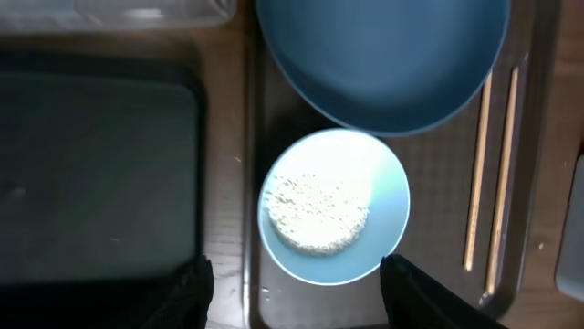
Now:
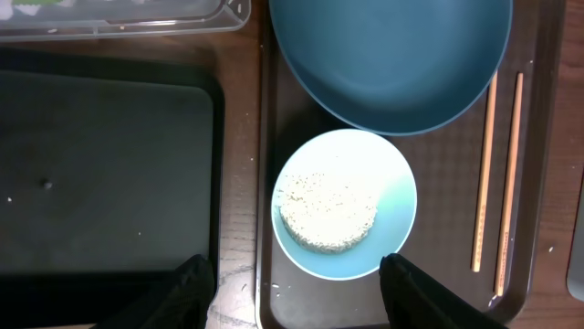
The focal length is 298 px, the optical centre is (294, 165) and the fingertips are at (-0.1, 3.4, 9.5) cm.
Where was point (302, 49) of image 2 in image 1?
[292, 45]
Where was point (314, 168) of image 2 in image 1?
[304, 169]
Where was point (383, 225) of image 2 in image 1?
[375, 226]
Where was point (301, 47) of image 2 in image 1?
[291, 43]
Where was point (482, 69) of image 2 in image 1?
[476, 68]
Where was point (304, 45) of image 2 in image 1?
[292, 39]
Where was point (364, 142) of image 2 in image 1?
[355, 142]
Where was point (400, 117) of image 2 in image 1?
[392, 115]
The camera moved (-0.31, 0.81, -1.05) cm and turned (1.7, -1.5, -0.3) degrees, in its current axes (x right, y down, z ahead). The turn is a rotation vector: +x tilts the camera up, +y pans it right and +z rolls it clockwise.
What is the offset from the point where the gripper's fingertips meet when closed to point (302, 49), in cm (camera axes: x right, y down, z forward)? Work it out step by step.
Match in image 1: (292, 45)
Lens distortion: small
Without the rotation = (292, 45) rotated by (-1.7, 1.5, 0.3) degrees = (300, 55)
Parallax in y = 55 - 49 = 6 px, too small to triangulate
Depth ~ 24.8 cm
Right of the camera = (x - centre x) * depth / focal length = (302 - 294) * 24.8 / 298 = 0.7 cm
Down from the camera = (y - centre y) * depth / focal length = (49 - 165) * 24.8 / 298 = -9.7 cm
Offset = (right, down, depth) - fingertips = (0.7, -9.7, 24.8) - (-0.1, 3.4, 9.5) = (0.8, -13.1, 15.3) cm
Would closing now pinch that exact spot? no
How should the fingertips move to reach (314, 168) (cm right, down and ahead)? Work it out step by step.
Match in image 1: (304, 169)
Lens distortion: small
Without the rotation = (304, 169) rotated by (-1.7, 1.5, 0.3) degrees = (312, 178)
Parallax in y = 178 - 168 = 10 px
Pixels from centre = 178 - 165 = 13 px
Depth = (focal length * move down - pixels from centre * move ahead) / parallax = (298 * 0.81 - 13 * (-1.05)) / 10 = (241.38 - (-13.65)) / 10 = 255.03 / 10 = 25.5 cm
Right of the camera = (x - centre x) * depth / focal length = (314 - 294) * 25.5 / 298 = 1.7 cm
Down from the camera = (y - centre y) * depth / focal length = (168 - 165) * 25.5 / 298 = 0.3 cm
Offset = (right, down, depth) - fingertips = (1.7, 0.3, 25.5) - (-0.1, 3.4, 9.5) = (1.8, -3.1, 16.0) cm
Would closing now pinch that exact spot? no
